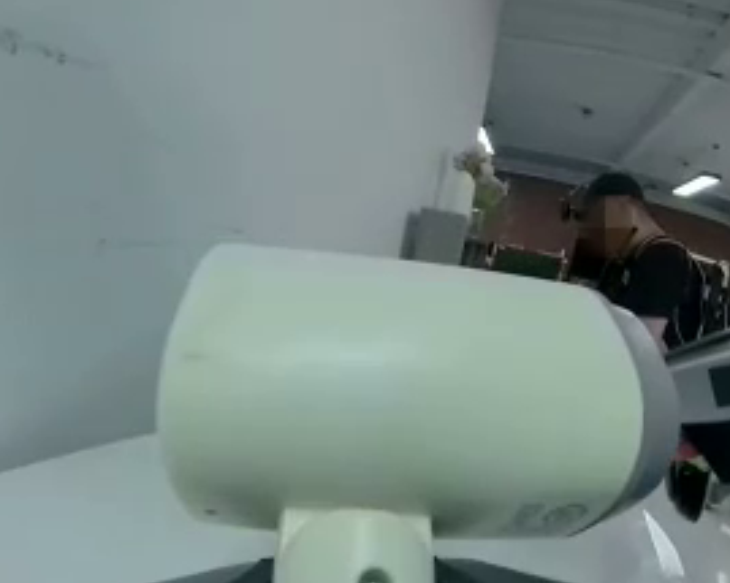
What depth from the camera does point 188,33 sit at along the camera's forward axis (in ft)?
1.172

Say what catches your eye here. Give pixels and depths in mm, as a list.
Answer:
- barrel [405,394]: 77 mm

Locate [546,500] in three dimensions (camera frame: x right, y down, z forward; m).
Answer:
(0.042, 0.046, 0.081)

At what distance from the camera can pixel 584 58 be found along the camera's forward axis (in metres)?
2.700

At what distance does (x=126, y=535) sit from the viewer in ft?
0.691

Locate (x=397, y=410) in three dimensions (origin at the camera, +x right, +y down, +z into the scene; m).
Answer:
(0.006, 0.023, 0.076)

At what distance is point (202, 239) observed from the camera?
0.438 meters

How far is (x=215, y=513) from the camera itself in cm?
8.0

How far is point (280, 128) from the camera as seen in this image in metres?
0.533

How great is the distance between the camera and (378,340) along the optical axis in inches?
3.19

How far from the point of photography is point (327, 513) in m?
0.077

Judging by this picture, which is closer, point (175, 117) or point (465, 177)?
point (175, 117)

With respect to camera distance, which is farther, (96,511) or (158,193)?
(158,193)

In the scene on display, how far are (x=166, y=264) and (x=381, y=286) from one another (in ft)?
1.204

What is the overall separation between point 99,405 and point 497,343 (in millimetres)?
384

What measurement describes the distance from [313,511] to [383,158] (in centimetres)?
88.8

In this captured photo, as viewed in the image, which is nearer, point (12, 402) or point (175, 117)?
point (12, 402)

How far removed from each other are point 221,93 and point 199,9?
0.296 ft
